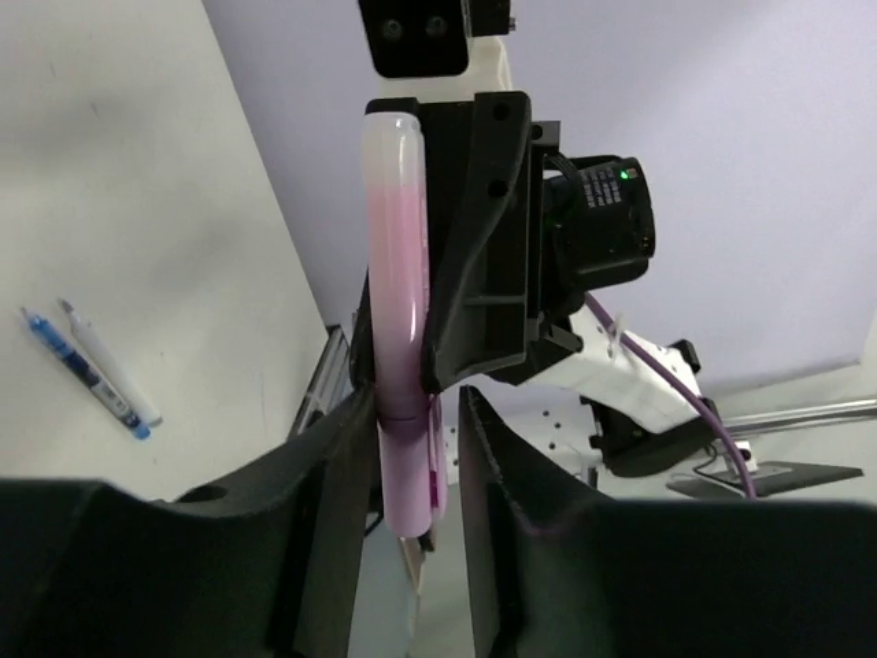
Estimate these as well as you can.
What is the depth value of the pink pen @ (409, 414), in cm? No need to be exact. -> 15 centimetres
